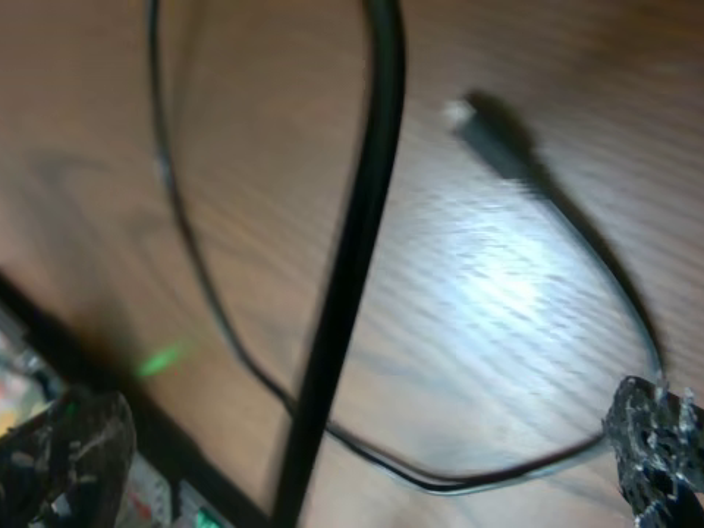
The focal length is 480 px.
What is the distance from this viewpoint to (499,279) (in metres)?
0.16

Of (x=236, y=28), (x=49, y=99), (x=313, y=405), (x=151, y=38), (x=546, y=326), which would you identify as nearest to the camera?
(x=546, y=326)

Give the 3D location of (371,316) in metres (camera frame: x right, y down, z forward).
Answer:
(0.008, 0.021, 0.196)

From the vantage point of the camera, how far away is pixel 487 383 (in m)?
0.17

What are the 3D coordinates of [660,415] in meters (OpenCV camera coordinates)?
(0.052, 0.025, 0.078)

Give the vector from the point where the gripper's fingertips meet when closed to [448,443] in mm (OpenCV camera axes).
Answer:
(39, 41, 104)

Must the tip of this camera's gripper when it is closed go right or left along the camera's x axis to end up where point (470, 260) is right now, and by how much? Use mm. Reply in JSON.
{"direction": "right", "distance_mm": 39}

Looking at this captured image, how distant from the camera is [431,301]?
0.575 ft

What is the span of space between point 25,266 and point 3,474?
42.1 centimetres

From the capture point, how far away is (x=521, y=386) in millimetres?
167

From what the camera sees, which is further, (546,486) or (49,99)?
(49,99)

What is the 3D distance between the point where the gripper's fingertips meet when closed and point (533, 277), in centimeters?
8.3

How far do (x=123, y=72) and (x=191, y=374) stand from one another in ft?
0.60

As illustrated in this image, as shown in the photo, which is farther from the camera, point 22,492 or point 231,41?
point 231,41

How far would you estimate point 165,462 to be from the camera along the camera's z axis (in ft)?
1.14

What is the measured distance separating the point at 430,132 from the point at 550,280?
0.195 feet

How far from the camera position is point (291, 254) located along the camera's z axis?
0.21m

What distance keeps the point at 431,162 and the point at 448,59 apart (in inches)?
1.22

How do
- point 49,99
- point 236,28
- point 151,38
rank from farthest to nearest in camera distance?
point 49,99, point 151,38, point 236,28

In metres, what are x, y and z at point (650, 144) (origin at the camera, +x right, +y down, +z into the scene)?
(0.075, -0.030, 0.117)

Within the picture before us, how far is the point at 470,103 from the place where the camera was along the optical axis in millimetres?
139

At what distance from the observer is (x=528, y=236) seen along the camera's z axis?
144 mm

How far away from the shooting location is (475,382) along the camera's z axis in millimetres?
178

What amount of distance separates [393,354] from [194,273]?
12.6cm

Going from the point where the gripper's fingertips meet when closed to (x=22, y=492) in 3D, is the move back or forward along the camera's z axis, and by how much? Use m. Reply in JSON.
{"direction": "back", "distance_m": 0.028}

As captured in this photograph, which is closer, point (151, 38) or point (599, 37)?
point (599, 37)

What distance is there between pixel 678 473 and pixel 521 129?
0.09m
